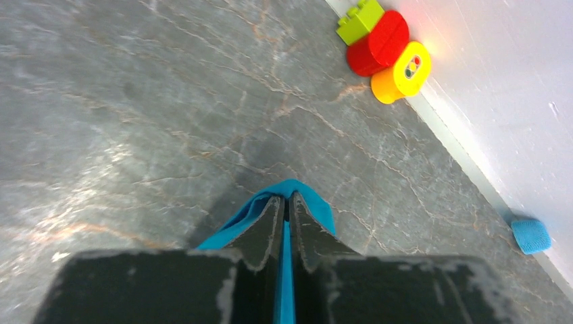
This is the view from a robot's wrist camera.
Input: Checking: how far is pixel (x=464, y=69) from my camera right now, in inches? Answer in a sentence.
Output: The camera is separated from pixel (x=464, y=69) by 11 in.
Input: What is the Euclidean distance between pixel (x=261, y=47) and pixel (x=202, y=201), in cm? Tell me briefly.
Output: Straight-line distance, pixel (x=261, y=47) to pixel (x=202, y=201): 15 cm.
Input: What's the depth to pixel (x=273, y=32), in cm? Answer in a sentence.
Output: The camera is separated from pixel (x=273, y=32) by 27 cm.
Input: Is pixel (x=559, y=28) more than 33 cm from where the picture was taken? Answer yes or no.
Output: no
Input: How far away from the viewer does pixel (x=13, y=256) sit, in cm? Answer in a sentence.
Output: From the viewpoint of this photo, pixel (x=13, y=256) is 21 cm away.
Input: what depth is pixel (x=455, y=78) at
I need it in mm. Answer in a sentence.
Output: The camera is separated from pixel (x=455, y=78) by 298 mm.
